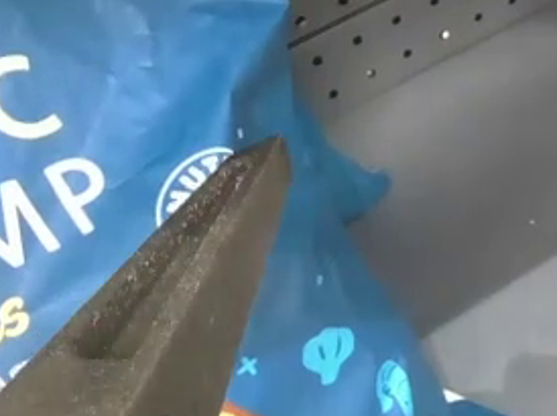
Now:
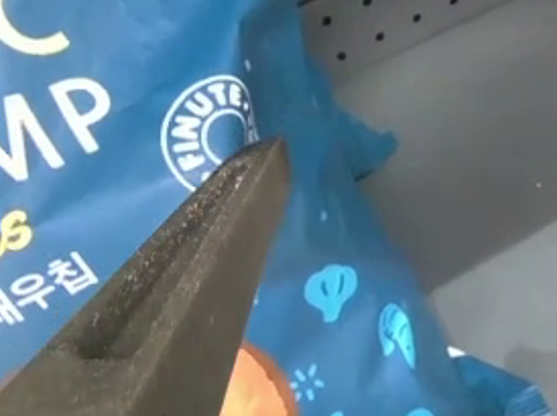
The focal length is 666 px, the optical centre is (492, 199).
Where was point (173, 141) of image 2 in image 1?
hidden
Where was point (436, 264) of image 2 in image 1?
[439, 308]
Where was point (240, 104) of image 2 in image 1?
hidden
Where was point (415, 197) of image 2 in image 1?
[416, 239]
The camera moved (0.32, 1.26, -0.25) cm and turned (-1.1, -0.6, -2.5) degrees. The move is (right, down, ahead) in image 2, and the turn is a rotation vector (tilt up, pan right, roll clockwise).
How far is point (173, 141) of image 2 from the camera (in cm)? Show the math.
Match in image 1: hidden, so can't triangulate
Depth by eye ≈ 16.5 cm
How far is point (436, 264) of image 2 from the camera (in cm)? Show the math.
Match in image 1: (439, 308)
Lens distortion: small
With the camera's turn undone = (439, 308) rotated by (1.1, 0.6, 2.5) degrees = (442, 293)
Shift in y = 293 - 264 = 29 px
Pixels from centre = 293 - 199 = 94 px
Depth = (focal length * move down - pixels from centre * move ahead) / shift = (666 * 1.26 - 94 * (-0.25)) / 29 = (839.16 - (-23.5)) / 29 = 862.66 / 29 = 29.7 cm
